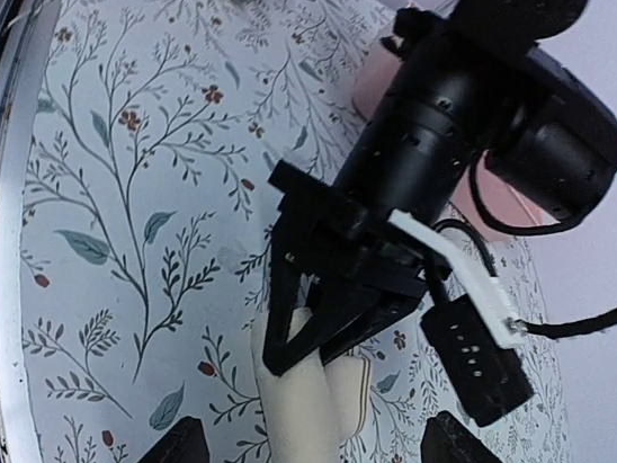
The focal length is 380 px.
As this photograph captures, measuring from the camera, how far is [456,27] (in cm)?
13.7

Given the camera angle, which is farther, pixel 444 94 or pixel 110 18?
pixel 110 18

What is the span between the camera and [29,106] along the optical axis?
0.612ft

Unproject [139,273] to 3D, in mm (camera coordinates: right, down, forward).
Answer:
(-96, 23, 201)

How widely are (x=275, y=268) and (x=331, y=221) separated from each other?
58 millimetres

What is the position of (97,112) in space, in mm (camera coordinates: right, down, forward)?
(-138, -78, 216)

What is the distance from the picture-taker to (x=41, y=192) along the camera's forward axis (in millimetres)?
178

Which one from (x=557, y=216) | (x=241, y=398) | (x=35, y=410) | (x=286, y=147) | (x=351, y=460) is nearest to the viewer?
(x=35, y=410)

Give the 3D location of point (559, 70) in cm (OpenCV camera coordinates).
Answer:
(12.9, -8.4, 15.7)

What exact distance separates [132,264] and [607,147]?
262 mm

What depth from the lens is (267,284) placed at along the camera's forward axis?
9.97 inches

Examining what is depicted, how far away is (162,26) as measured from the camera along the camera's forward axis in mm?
277

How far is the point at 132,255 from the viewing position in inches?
7.95

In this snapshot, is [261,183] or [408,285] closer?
[408,285]

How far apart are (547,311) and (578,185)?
1.730 feet

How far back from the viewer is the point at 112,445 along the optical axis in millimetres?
156

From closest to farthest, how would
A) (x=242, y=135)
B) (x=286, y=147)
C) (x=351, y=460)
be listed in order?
(x=351, y=460), (x=242, y=135), (x=286, y=147)

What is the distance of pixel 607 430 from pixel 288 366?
64.3cm

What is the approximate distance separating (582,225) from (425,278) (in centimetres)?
53.3

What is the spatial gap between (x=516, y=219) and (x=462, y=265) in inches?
14.01

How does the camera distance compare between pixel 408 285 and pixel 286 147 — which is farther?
pixel 286 147

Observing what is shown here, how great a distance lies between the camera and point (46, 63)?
0.201 m

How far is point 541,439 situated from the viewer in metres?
0.427
